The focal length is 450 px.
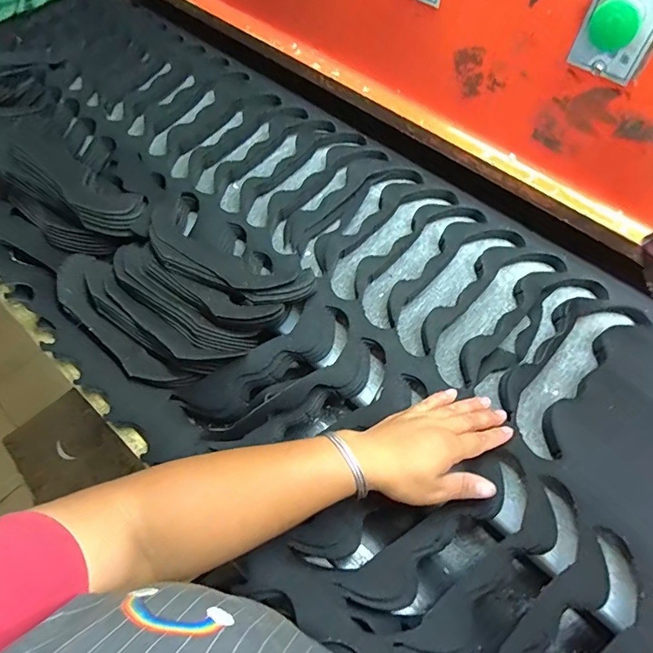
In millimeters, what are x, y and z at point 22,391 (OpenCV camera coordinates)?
(-1137, 245, 1694)

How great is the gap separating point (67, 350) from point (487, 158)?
546 mm

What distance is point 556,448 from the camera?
1.522 feet

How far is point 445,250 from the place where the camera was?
0.580 meters

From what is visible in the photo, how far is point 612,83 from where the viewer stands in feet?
1.389

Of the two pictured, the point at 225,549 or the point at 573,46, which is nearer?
the point at 225,549

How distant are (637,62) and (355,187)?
33.5cm

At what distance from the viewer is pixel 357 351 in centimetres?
51.2

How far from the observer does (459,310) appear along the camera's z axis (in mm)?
536

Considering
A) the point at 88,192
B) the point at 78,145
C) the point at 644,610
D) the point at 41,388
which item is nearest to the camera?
the point at 644,610

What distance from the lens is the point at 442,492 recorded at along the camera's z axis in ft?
1.347

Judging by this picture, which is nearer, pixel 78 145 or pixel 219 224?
pixel 219 224

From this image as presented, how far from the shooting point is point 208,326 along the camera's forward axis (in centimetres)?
51.6

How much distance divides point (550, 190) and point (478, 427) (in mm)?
293

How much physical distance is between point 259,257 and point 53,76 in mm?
531

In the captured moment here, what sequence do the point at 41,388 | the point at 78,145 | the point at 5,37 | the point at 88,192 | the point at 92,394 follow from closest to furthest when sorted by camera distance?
the point at 92,394, the point at 88,192, the point at 78,145, the point at 5,37, the point at 41,388

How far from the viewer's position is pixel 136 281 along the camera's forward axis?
552 mm

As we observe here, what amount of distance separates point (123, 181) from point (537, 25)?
0.515 m

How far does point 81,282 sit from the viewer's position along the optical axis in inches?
20.73

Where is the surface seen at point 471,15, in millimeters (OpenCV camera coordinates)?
(151, -325, 474)

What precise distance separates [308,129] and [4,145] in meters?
0.408

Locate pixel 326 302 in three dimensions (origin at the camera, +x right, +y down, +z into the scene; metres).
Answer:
(0.000, -0.029, 0.542)

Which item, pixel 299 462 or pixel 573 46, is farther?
pixel 573 46
